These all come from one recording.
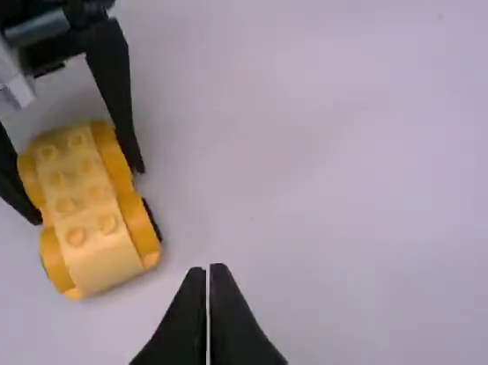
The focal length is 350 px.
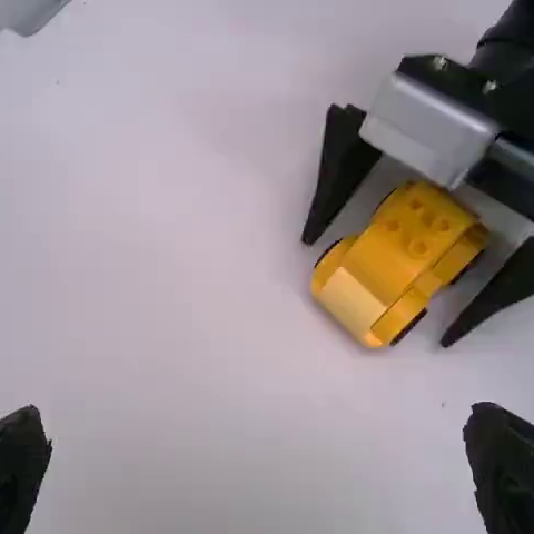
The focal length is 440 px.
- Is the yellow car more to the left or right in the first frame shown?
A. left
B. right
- A. left
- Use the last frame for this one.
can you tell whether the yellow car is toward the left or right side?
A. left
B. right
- B. right
